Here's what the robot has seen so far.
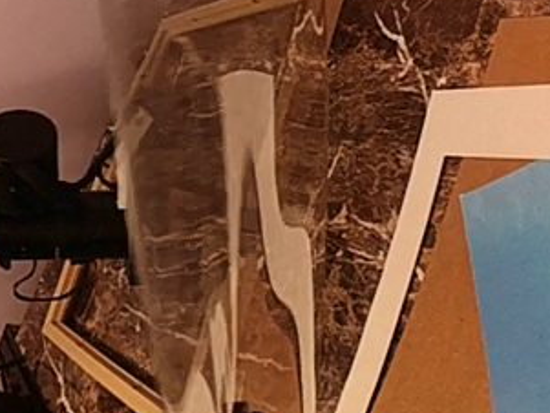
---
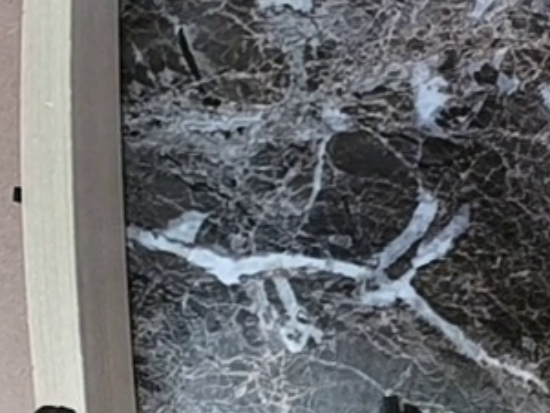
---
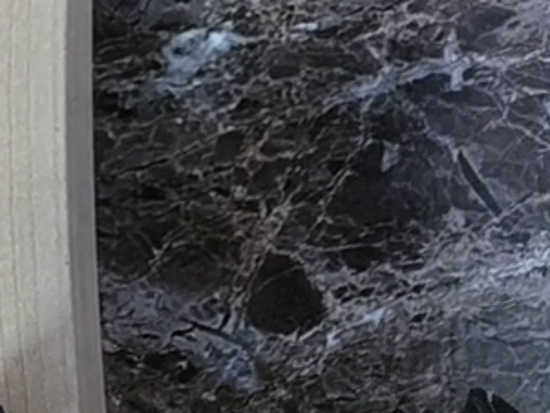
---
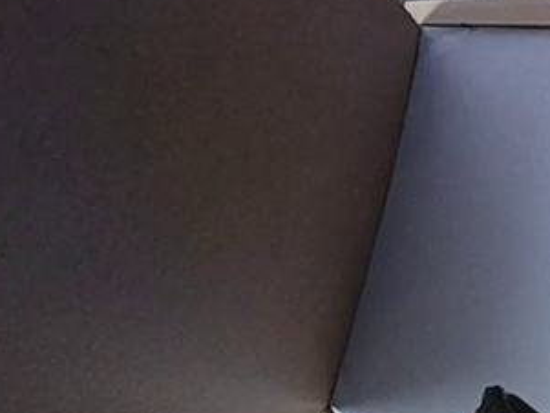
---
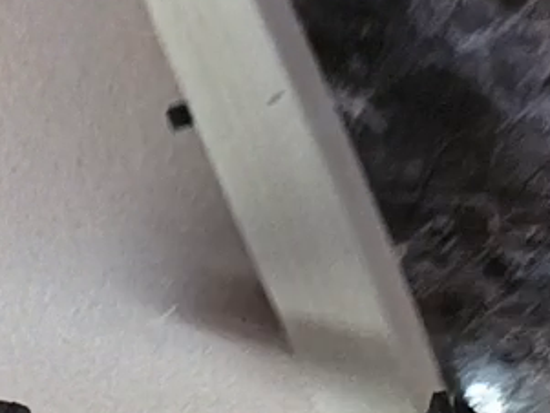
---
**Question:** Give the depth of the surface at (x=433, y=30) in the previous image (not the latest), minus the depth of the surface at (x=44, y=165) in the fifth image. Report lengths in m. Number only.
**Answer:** 0.276

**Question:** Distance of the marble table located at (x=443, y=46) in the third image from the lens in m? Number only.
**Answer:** 0.133

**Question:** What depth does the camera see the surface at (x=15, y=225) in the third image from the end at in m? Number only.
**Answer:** 0.105

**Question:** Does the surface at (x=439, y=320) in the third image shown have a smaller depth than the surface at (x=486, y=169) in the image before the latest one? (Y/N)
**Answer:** Y

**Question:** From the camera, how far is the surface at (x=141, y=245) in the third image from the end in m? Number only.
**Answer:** 0.127

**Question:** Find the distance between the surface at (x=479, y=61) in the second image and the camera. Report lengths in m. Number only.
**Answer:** 0.147

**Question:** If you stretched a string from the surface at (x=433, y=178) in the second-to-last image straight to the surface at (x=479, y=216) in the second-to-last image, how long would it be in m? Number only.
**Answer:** 0.053

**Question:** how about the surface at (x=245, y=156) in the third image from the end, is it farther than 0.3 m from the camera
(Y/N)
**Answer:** N

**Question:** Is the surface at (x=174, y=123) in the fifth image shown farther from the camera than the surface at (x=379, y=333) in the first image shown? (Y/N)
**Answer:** N

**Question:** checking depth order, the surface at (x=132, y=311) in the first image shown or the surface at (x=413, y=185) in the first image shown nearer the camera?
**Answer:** surface at (x=413, y=185) in the first image shown

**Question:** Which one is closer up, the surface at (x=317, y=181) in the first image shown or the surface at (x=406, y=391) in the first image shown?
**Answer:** surface at (x=406, y=391) in the first image shown

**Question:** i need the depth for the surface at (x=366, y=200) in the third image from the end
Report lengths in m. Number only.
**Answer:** 0.131

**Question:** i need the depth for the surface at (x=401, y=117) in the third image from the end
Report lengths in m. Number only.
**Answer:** 0.132

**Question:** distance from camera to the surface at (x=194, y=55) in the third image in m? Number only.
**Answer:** 0.128

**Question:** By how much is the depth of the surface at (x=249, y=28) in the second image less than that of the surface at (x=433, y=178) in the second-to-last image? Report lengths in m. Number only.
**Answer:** 0.233

